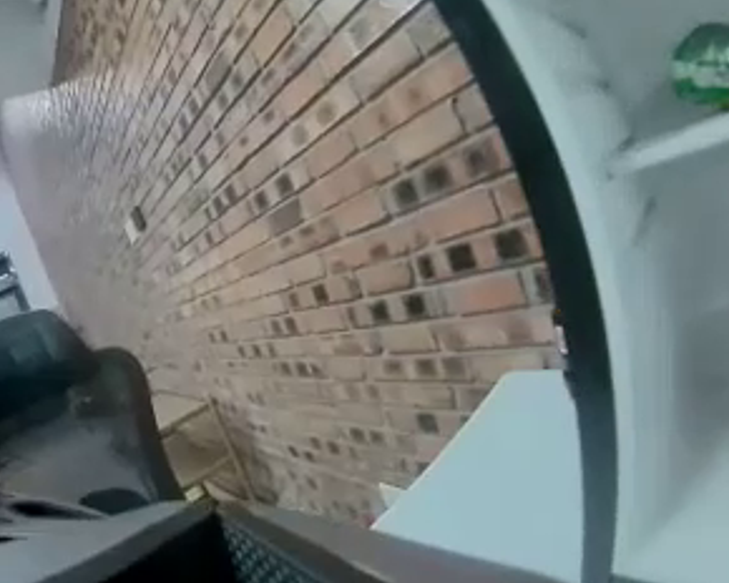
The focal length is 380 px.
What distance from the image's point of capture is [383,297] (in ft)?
2.326

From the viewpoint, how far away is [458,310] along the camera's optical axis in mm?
626

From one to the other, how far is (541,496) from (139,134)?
4.293ft

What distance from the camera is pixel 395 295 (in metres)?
0.690

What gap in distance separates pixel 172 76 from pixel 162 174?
1.060ft

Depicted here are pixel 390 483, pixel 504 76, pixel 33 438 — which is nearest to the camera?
pixel 504 76

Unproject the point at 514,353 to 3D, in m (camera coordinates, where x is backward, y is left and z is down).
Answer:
(-0.592, -0.225, 0.088)

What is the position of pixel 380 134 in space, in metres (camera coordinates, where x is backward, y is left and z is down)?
(-0.586, -0.034, -0.238)

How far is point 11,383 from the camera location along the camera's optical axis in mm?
448

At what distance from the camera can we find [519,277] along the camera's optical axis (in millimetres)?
549

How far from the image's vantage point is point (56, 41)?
1.173m

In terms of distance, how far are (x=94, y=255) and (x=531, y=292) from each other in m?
2.227

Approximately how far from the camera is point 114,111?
1078 millimetres

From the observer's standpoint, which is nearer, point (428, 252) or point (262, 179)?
point (428, 252)

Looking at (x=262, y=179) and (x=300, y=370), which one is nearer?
(x=262, y=179)

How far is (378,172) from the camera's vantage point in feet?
2.020

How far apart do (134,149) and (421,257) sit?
1050mm

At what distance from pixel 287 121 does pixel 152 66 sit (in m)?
0.542

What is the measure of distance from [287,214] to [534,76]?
666 millimetres

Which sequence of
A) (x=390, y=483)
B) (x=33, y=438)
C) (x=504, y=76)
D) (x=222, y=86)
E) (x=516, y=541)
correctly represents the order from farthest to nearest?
1. (x=390, y=483)
2. (x=222, y=86)
3. (x=33, y=438)
4. (x=516, y=541)
5. (x=504, y=76)

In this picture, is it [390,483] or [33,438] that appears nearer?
[33,438]

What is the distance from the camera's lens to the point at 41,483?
1.481ft

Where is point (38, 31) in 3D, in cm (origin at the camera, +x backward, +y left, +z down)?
(-119.7, 144.7, -136.5)
